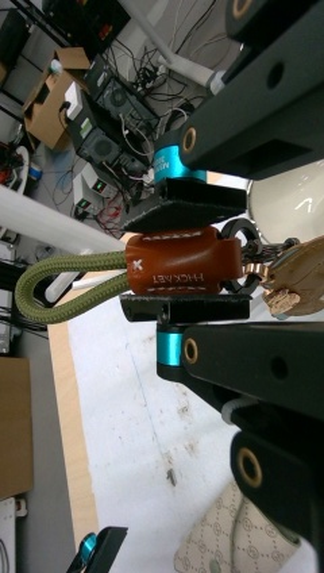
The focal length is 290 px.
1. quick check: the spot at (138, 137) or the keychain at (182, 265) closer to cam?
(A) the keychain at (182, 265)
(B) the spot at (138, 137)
(A)
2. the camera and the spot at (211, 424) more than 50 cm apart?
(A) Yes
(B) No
(B)
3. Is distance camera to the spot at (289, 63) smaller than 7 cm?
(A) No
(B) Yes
(B)
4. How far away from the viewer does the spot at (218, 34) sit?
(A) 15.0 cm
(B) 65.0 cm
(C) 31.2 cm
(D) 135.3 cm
(D)
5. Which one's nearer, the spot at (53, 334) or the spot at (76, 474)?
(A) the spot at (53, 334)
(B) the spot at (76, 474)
(B)
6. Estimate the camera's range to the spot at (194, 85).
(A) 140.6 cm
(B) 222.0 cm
(A)
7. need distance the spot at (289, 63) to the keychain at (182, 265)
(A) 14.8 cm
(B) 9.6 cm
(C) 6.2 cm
(C)
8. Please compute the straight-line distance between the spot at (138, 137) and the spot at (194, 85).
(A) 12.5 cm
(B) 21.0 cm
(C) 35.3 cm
(C)
